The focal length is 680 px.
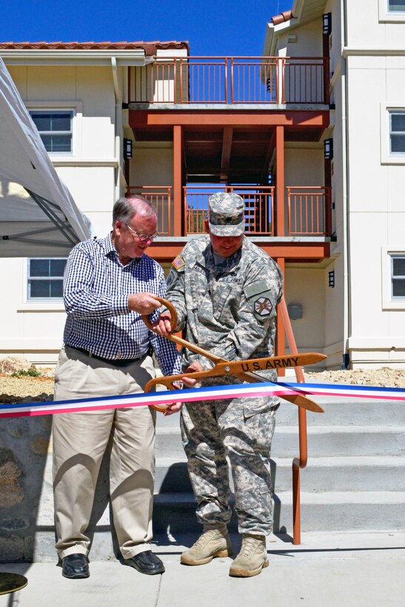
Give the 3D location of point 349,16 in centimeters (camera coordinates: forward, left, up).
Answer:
(1323, -285, 559)

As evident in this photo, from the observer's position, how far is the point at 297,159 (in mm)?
15648

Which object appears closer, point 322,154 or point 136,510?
point 136,510

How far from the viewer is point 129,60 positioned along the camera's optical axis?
1351 cm

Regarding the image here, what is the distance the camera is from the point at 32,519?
12.0 ft

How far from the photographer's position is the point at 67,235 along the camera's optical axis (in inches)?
269

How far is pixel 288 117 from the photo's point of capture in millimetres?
14477

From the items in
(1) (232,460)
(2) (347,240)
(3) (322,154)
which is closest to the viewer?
(1) (232,460)

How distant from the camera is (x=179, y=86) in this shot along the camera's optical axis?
49.4 ft

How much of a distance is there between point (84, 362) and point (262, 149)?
1360 centimetres

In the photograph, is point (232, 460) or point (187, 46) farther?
point (187, 46)

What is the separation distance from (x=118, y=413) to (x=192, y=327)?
0.58m

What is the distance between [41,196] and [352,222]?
8440mm

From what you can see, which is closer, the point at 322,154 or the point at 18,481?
the point at 18,481

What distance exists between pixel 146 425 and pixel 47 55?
1171 cm

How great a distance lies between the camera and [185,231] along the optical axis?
14.2 metres

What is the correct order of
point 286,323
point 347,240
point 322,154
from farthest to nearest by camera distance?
point 322,154 > point 347,240 > point 286,323

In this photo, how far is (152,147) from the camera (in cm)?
1580

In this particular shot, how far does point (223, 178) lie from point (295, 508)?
14.4m

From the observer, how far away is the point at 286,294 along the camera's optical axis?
49.3ft

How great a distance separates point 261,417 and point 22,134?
2.30 metres

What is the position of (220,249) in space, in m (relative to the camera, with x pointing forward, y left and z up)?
(3.51, -0.09, 0.28)

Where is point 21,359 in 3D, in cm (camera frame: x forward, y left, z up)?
(1251, 332, -103)
